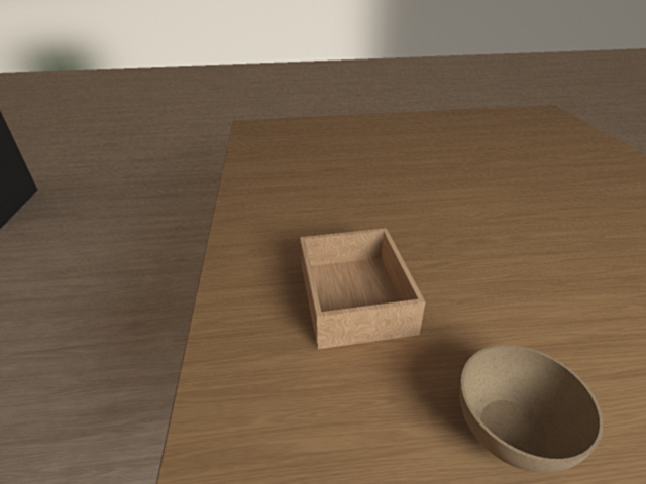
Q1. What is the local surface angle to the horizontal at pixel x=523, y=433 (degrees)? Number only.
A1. 0

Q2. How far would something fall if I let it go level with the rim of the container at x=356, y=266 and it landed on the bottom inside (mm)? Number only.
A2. 50

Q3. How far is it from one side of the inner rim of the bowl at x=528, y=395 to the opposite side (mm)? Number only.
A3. 113

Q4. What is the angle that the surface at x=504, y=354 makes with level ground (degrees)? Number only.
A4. 84

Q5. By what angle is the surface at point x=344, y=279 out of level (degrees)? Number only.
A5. 0

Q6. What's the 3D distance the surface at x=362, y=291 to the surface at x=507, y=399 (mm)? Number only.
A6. 219

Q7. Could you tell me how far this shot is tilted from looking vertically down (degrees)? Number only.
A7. 54

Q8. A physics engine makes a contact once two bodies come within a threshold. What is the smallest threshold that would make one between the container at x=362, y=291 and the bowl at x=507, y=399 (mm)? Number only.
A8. 85

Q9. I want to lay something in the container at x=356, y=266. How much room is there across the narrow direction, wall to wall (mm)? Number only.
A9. 117

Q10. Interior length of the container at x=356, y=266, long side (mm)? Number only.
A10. 146

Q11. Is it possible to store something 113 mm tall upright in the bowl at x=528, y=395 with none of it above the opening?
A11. no

